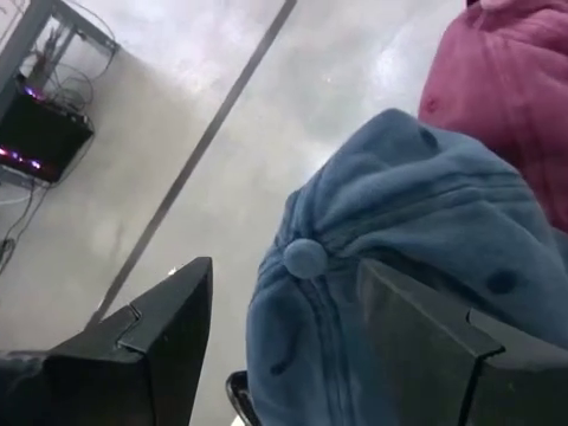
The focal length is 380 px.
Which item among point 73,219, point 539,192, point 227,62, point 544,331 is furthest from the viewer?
point 73,219

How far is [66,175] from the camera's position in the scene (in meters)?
2.417

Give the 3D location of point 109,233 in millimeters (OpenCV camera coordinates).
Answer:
(-960, 114, 2029)

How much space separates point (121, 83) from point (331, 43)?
1.471 metres

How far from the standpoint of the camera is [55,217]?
7.716ft

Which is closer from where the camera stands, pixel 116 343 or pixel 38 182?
pixel 116 343

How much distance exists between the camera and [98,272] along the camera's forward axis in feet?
6.505

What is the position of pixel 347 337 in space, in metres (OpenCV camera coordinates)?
(0.022, 0.043, 0.135)

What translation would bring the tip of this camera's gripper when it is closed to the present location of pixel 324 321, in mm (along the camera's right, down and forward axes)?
(13, 18, 26)

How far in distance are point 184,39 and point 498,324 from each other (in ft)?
8.051

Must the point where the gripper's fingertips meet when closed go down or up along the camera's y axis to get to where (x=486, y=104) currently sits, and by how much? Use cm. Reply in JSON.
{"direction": "up", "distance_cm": 7.2}

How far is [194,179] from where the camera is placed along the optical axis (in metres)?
1.823

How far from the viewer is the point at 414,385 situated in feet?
0.259

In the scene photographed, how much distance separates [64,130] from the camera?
7.485 ft

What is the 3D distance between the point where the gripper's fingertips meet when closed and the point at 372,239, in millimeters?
36

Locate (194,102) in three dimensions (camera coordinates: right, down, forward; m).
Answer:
(-0.473, -0.583, 1.990)

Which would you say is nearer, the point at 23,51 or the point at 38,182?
the point at 23,51

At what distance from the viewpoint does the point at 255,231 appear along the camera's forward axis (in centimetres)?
156.5

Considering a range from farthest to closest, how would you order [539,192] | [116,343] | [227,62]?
[227,62], [539,192], [116,343]

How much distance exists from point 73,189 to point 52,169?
0.773 feet

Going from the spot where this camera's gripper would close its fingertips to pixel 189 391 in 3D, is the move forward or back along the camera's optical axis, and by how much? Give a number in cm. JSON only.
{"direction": "back", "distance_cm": 2.9}

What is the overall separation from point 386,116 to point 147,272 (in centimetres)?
182.3

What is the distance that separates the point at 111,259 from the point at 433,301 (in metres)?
2.121

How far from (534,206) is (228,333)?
4.786ft

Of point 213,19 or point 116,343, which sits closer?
point 116,343

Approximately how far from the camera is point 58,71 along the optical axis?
2.668m

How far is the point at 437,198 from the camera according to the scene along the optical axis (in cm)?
13.4
